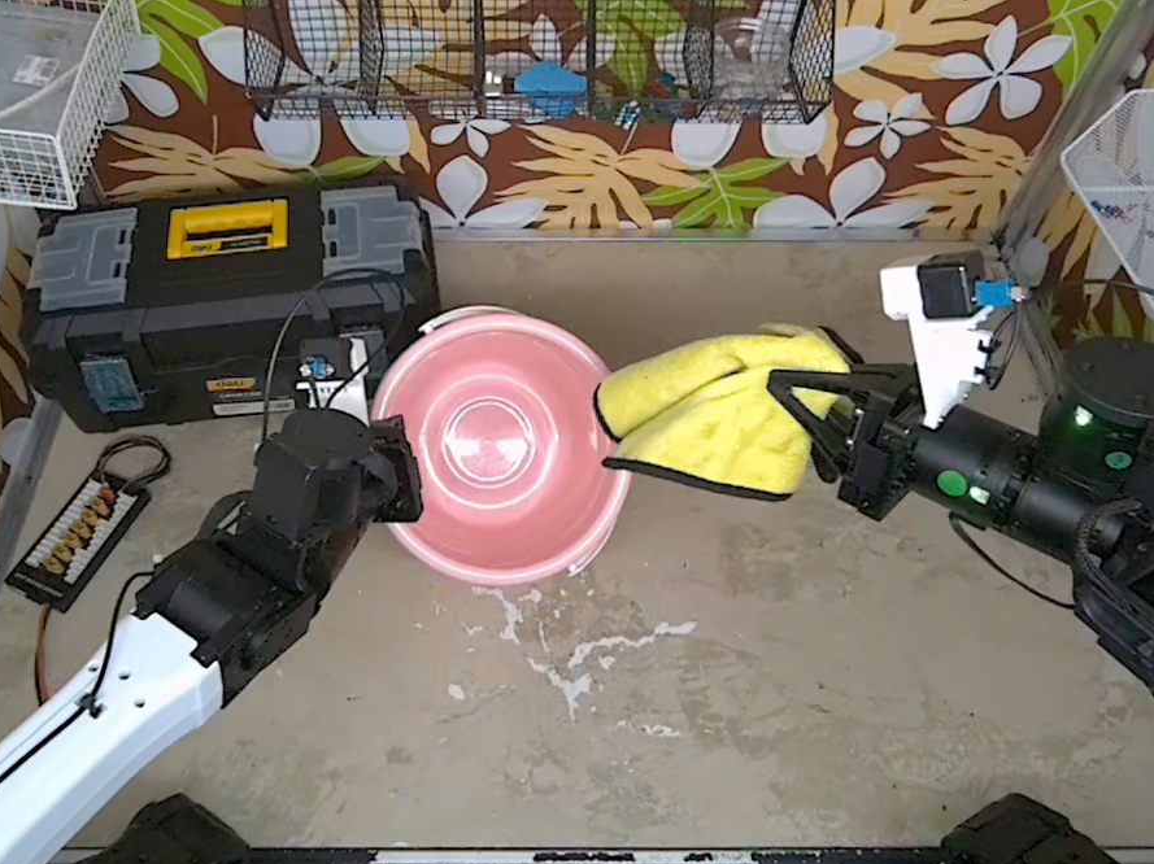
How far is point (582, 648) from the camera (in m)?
0.90
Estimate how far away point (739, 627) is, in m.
0.91
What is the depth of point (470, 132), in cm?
115.0
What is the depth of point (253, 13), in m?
0.98
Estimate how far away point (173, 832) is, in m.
0.66
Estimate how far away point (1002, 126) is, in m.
1.15
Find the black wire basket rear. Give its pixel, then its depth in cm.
(483, 12), 98.7 cm
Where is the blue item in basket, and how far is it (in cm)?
(551, 87), 96.2 cm
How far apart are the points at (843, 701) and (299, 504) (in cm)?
57.4
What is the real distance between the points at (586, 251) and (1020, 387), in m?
0.54
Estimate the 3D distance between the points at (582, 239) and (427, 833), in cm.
73.8
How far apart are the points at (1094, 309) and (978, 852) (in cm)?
69.8
